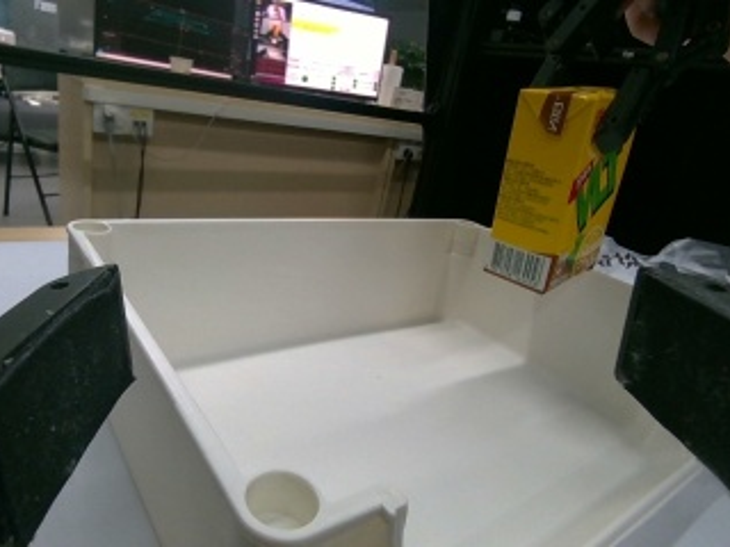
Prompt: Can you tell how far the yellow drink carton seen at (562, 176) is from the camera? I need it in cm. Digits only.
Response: 25.7

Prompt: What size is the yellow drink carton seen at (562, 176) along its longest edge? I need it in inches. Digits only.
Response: 4.3

